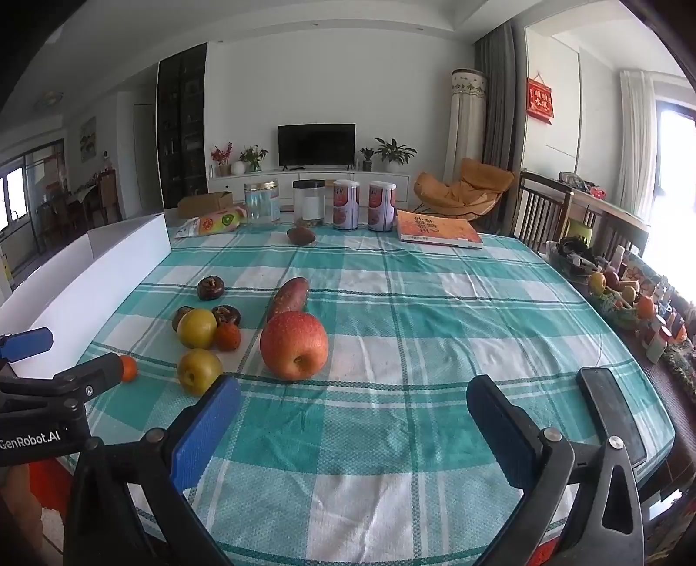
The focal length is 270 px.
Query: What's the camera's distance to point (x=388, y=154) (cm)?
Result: around 255.8 cm
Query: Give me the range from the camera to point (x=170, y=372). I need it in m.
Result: around 0.249 m
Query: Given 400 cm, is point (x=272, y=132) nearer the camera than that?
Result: yep
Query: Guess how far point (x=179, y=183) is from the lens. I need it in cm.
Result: around 269.3 cm
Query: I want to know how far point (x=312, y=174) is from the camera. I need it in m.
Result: around 2.670 m
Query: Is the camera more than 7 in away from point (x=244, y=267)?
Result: yep
